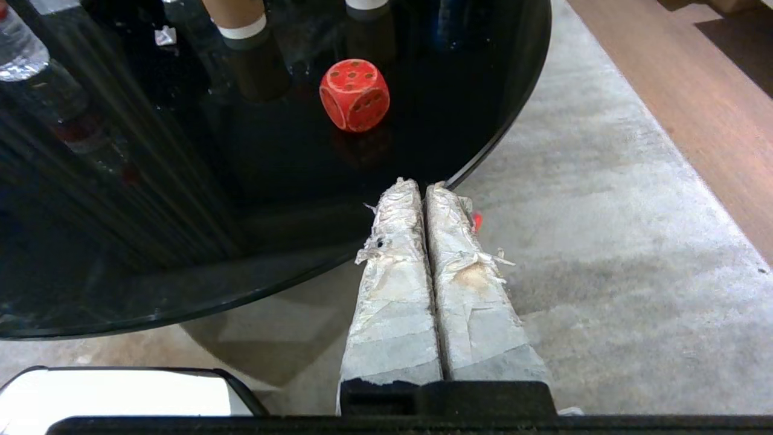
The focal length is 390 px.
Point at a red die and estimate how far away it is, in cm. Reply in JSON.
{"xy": [352, 86], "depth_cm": 34.2}
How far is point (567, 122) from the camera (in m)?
0.94
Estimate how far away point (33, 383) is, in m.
0.45
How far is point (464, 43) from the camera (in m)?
0.44
